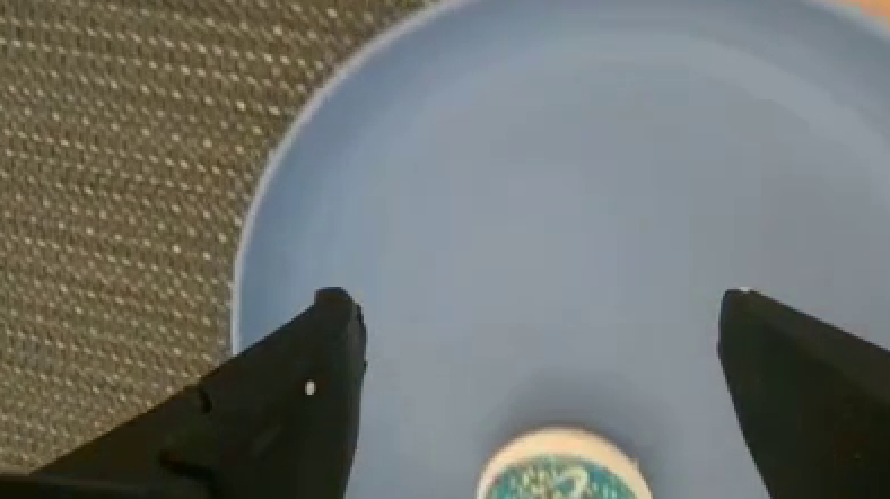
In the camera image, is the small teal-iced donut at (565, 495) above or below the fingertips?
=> Below
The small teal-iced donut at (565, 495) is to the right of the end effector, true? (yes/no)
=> Yes
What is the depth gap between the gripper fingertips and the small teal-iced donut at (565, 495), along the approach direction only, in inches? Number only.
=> 2.4
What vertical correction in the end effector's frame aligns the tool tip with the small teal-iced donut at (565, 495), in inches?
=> down: 3.6
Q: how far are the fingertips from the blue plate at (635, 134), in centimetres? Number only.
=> 8.0
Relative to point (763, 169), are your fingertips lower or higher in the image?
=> Lower
